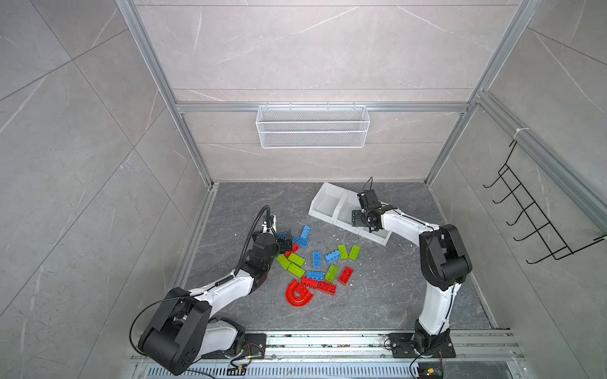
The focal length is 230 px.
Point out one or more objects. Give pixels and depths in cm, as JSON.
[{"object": "green brick", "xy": [330, 276], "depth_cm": 88.2}, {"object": "blue brick", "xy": [317, 264], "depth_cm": 92.1}, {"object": "blue brick upright", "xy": [305, 234], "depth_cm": 99.2}, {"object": "blue brick", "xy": [318, 276], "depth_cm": 88.6}, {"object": "green brick", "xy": [298, 260], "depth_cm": 92.9}, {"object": "green brick", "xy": [296, 269], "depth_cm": 90.5}]
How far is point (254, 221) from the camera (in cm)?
63.2
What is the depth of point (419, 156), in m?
1.159
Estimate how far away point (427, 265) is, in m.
0.542
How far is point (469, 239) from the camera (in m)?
0.981
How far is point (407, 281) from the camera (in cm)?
89.5
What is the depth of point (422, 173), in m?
1.246
